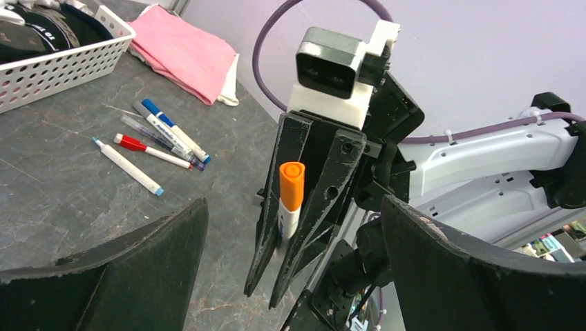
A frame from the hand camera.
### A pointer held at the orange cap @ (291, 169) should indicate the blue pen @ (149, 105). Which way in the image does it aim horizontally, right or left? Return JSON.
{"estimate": "left"}

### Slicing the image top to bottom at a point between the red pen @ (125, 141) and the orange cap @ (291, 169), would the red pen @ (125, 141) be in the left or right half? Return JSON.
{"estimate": "left"}

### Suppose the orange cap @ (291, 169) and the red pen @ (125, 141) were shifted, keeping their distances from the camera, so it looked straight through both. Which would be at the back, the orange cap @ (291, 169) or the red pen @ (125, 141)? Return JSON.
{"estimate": "the red pen"}

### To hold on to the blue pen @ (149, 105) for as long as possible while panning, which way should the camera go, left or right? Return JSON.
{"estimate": "left"}

